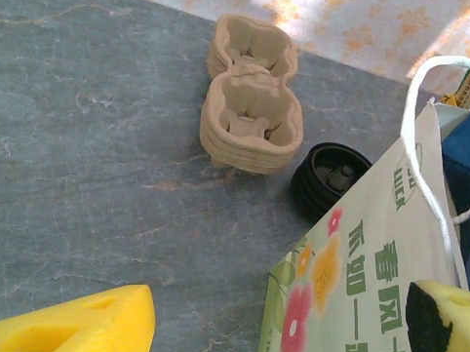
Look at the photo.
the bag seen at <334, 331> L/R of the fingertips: right
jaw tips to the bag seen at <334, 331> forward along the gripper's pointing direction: 0.08m
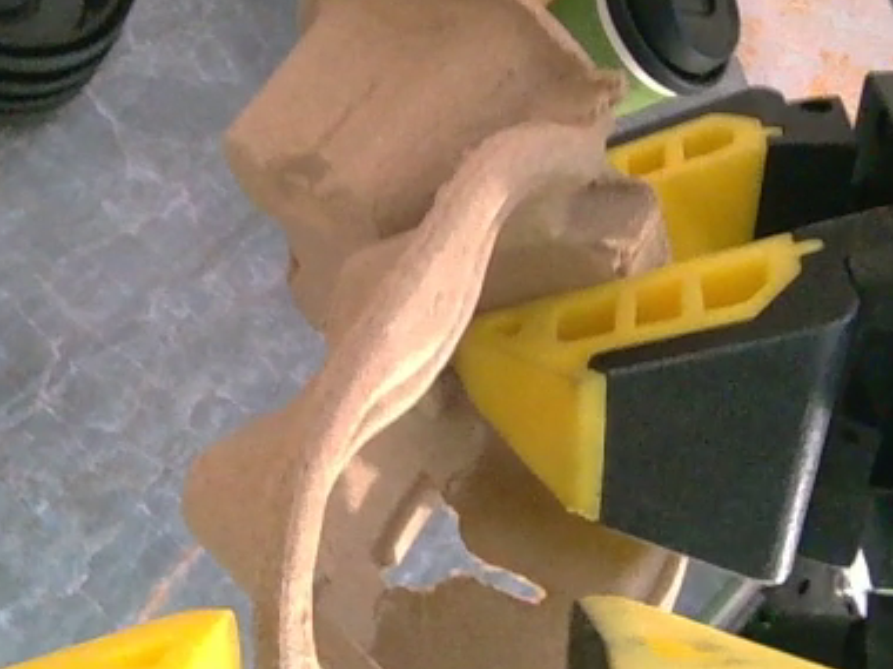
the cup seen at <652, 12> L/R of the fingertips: right
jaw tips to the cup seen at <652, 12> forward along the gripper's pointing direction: 0.38m
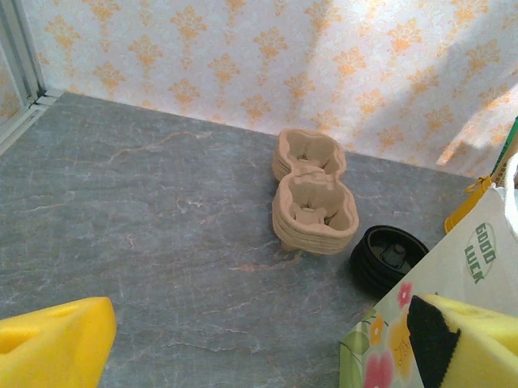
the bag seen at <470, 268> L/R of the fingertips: right
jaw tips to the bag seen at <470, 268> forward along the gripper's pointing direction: 0.08m
